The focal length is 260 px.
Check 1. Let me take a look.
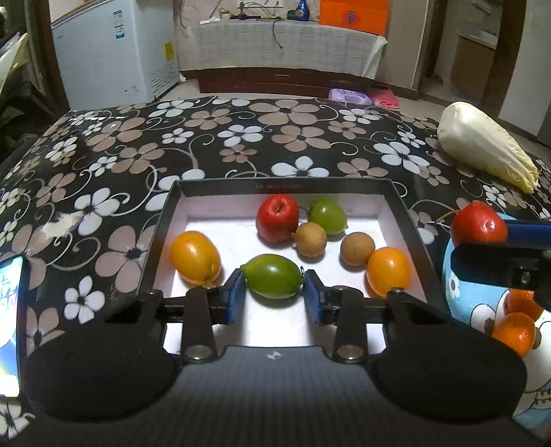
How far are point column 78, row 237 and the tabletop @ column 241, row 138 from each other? about 8.9 inches
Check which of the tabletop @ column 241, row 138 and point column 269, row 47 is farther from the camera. point column 269, row 47
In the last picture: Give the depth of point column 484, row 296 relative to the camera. about 6.2 inches
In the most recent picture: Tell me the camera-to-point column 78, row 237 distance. about 7.9 inches
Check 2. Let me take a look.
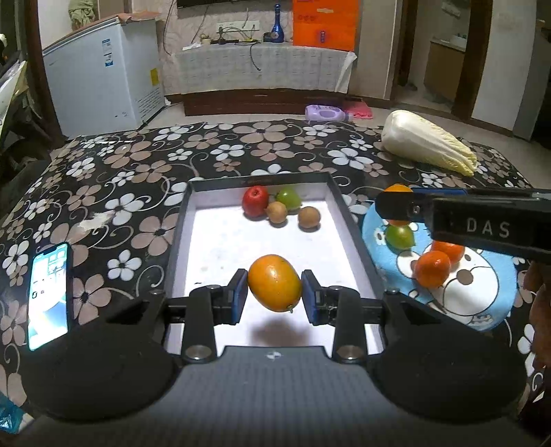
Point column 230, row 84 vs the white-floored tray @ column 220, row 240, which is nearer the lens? the white-floored tray @ column 220, row 240
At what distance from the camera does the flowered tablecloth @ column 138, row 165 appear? about 16.2 inches
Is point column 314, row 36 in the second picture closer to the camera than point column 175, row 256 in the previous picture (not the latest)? no
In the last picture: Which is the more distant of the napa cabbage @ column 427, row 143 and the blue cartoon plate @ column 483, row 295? the napa cabbage
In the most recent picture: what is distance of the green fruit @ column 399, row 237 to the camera about 10.0 inches
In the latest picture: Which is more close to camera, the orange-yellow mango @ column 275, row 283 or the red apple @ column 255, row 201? the orange-yellow mango
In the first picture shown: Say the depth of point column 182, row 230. about 7.9 inches
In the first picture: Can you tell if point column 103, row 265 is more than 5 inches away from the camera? yes
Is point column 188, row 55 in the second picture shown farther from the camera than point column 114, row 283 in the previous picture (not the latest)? yes
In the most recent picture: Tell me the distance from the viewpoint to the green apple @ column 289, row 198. about 12.0 inches
